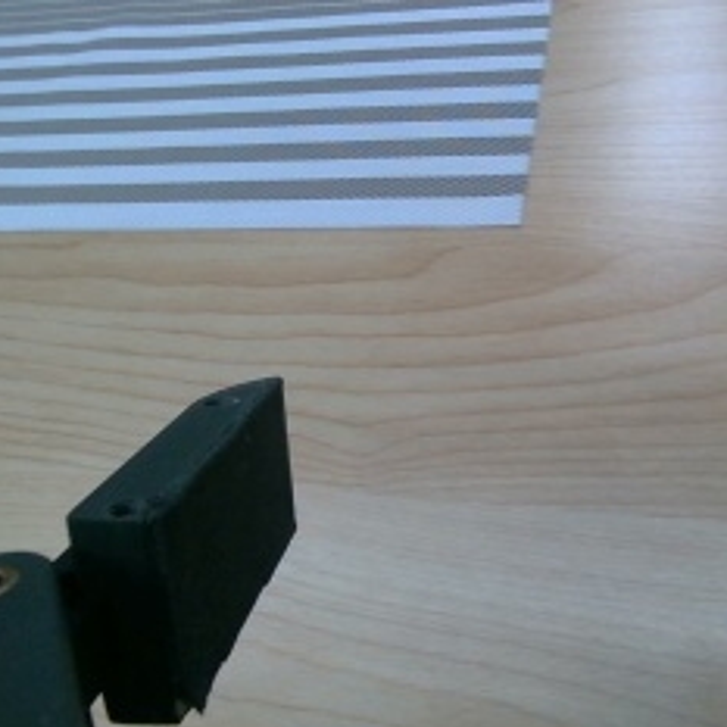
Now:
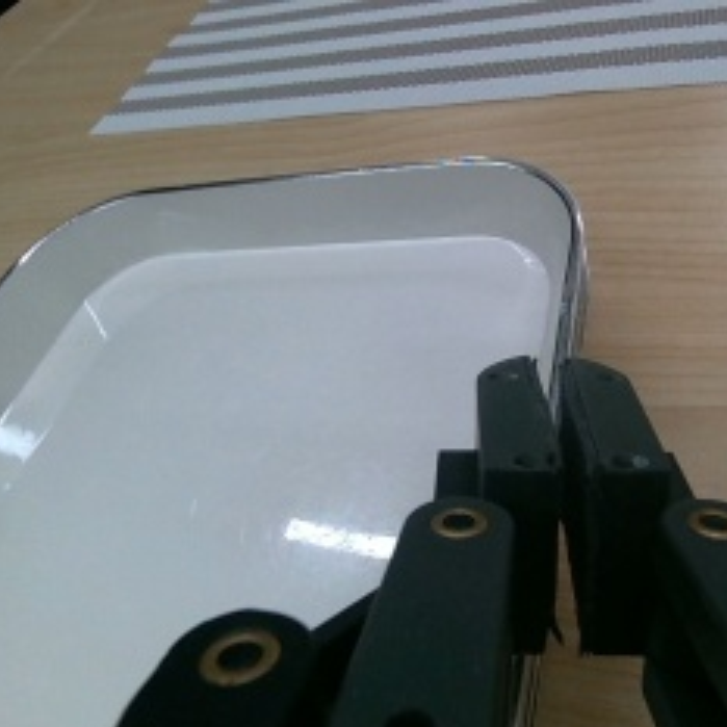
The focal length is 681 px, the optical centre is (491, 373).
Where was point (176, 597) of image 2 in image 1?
out of view
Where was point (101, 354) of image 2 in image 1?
out of view
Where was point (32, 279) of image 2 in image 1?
out of view
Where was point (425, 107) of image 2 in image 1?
out of view
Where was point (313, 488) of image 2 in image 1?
out of view
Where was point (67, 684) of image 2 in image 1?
out of view
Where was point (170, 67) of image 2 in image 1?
out of view
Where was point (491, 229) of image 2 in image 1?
out of view
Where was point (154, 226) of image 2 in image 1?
out of view
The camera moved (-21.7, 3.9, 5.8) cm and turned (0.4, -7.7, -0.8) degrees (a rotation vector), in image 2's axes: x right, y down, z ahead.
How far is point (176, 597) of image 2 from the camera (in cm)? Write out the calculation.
Match in image 1: out of view, so can't triangulate
Estimated depth: about 12.4 cm
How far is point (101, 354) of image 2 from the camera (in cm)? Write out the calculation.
Match in image 1: out of view, so can't triangulate
Estimated depth: about 18.1 cm
